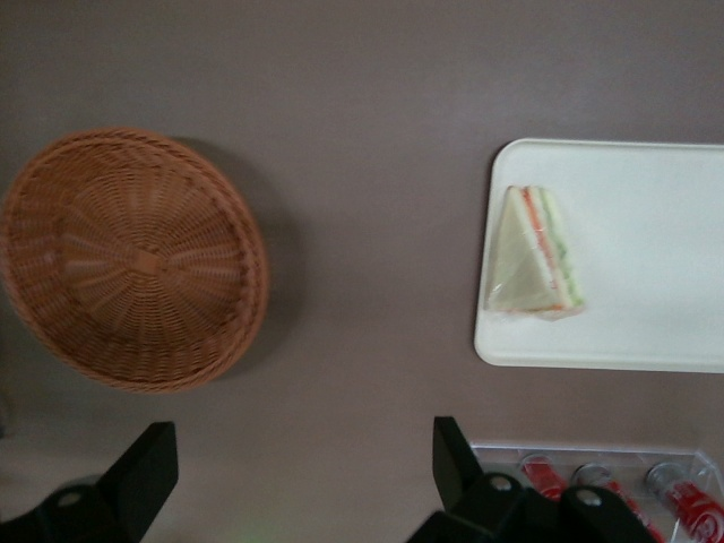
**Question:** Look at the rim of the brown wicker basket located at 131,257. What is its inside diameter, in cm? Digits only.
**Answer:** 27

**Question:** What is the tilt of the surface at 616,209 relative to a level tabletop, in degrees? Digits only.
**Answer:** 0

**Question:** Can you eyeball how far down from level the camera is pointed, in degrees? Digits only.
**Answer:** 75

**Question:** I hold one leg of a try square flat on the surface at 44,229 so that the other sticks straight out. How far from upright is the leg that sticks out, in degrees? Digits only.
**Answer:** 55

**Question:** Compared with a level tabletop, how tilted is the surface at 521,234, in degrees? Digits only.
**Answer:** 4

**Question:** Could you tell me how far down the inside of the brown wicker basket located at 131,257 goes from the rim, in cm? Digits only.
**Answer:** 5

